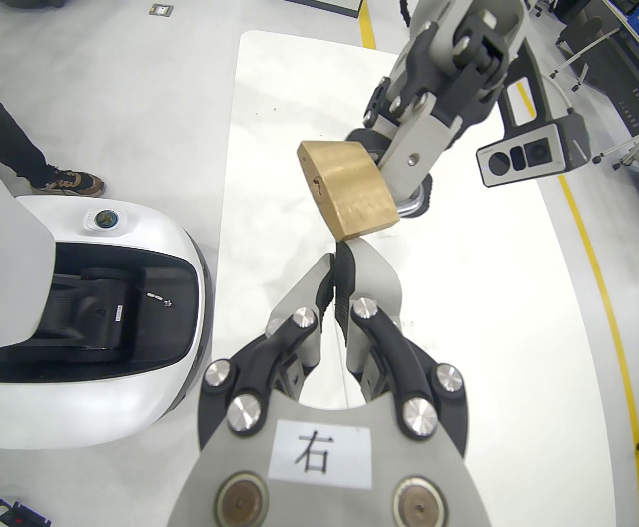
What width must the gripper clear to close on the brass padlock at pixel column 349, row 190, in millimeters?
33 millimeters
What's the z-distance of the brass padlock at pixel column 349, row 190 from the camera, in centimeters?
10.7 centimeters
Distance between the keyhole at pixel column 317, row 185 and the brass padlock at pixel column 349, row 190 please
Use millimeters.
16 millimeters
